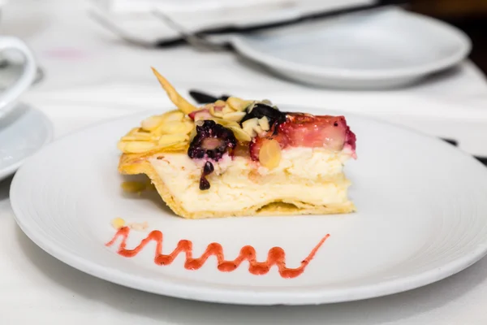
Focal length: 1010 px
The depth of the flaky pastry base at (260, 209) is 49.0 cm.
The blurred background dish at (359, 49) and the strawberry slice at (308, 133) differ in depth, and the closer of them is the strawberry slice.
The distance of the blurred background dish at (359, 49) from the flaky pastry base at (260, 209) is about 30.2 cm.
